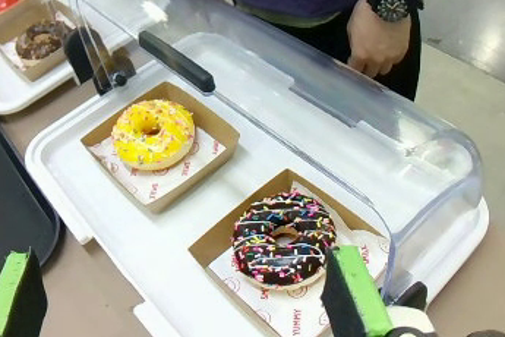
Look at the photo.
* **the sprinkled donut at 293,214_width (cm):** 9.3
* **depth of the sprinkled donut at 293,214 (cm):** 46.7
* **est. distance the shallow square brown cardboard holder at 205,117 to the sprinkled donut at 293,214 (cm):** 18.3
